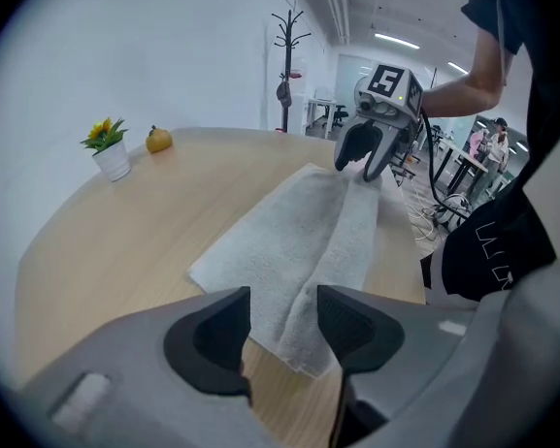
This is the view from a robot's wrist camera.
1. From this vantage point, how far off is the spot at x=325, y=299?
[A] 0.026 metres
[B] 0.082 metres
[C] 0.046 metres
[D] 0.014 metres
B
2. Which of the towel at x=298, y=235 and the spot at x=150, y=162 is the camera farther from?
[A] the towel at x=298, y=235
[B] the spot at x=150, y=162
B
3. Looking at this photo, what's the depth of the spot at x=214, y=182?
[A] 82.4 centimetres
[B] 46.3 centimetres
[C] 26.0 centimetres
C
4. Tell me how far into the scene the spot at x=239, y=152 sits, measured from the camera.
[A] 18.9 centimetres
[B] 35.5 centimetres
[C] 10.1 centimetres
B
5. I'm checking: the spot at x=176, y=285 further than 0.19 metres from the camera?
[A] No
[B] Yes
A
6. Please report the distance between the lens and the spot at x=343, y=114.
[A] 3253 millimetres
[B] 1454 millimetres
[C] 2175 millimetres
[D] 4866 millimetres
A
